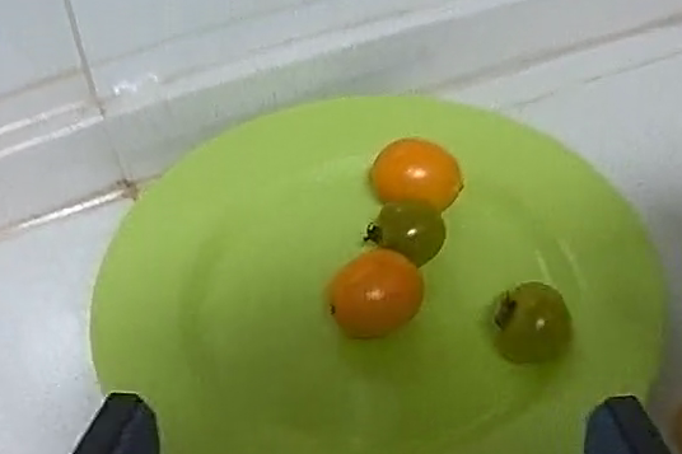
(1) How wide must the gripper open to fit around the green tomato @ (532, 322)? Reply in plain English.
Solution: The span of the green tomato @ (532, 322) from edge to edge is 1.1 inches.
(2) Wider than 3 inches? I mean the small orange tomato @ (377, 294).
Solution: Nope
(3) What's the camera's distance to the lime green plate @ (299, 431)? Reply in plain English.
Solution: The lime green plate @ (299, 431) has a depth from the camera of 10.2 inches.
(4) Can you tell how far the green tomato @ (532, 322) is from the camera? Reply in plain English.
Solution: The green tomato @ (532, 322) lies at roughly 10.5 inches from the camera.
